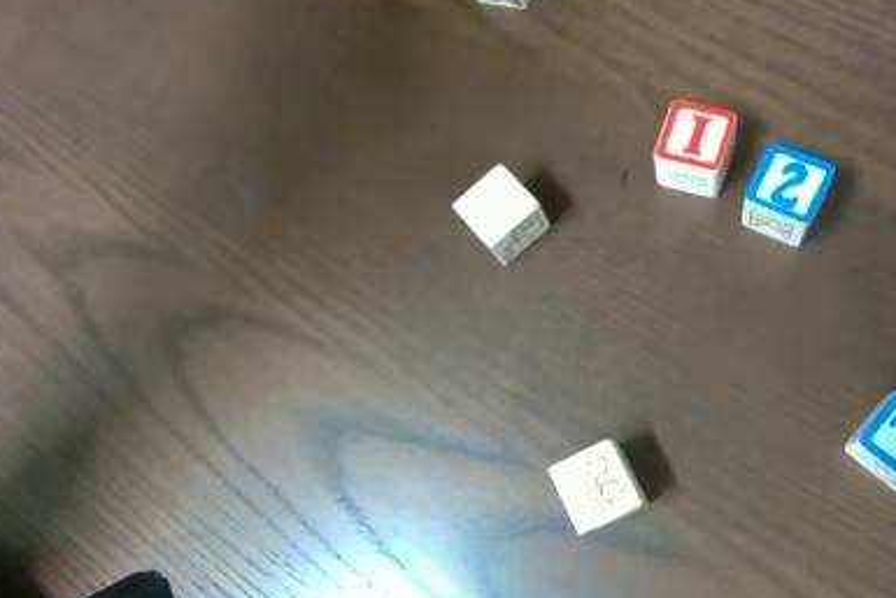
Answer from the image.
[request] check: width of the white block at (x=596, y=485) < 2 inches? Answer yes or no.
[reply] yes
